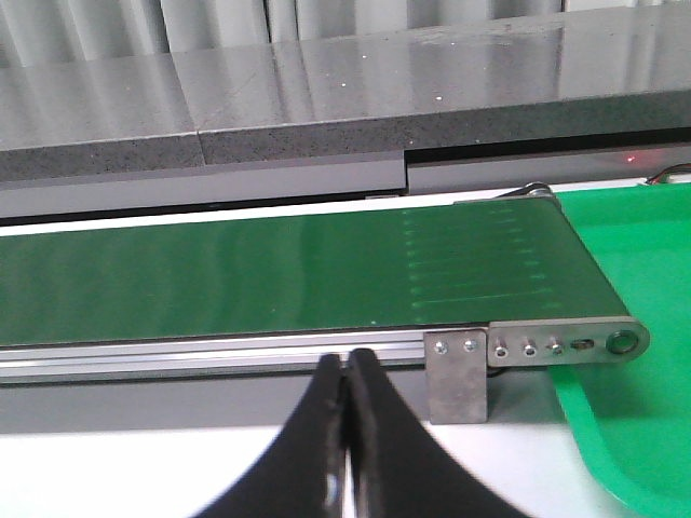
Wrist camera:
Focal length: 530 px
distance from the spot at (224, 171) to the green belt at (270, 280)?
=> Approximately 29.2cm.
closer to camera: the green tray at (638, 270) or the green belt at (270, 280)?
=> The green belt.
Compare the depth of the spot at (127, 247) and the spot at (408, 357). Which is farther?
=> The spot at (127, 247).
I'd like to know which is nearer the camera: the spot at (596, 478) or the spot at (224, 171).
=> The spot at (596, 478).
Order the spot at (688, 90) and the spot at (631, 325) by distance to the camera: which is closest?
=> The spot at (631, 325).
camera to the spot at (417, 382) distance pls
=> Approximately 34.7cm.
